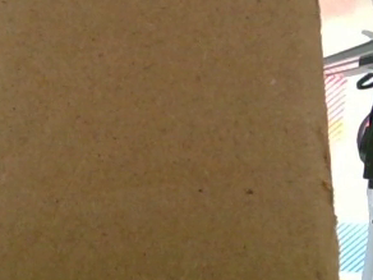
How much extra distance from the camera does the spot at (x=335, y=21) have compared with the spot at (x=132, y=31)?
0.374m.
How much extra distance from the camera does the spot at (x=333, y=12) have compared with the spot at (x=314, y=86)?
0.341m.
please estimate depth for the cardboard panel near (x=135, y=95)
0.068m.
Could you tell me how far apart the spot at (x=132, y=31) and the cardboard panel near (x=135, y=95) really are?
0.009m.
